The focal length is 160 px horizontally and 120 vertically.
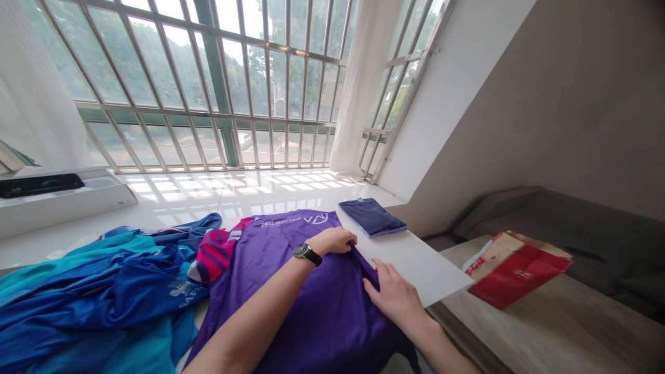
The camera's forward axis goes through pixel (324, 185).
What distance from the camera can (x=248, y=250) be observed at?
424 millimetres

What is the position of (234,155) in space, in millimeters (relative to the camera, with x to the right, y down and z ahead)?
(-614, -274, 1099)

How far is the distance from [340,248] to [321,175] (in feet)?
2.814

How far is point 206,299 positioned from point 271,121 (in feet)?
3.380

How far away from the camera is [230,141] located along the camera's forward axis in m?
1.031

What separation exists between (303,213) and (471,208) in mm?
1208

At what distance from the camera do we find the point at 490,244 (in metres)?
0.618

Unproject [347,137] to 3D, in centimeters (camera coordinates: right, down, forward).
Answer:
(15.2, -41.9, 105.0)

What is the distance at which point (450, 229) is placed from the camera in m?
1.239

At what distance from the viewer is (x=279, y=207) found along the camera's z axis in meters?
1.512

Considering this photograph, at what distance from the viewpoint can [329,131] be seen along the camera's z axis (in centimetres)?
114.7

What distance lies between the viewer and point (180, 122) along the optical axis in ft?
2.793

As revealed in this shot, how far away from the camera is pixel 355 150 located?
109.4cm

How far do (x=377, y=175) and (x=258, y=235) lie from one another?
831 mm

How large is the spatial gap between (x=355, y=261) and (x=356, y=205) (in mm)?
269

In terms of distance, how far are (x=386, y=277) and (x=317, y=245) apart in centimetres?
16.1

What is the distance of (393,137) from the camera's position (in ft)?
2.950

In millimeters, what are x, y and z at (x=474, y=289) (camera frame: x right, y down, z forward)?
(571, 516, 606)
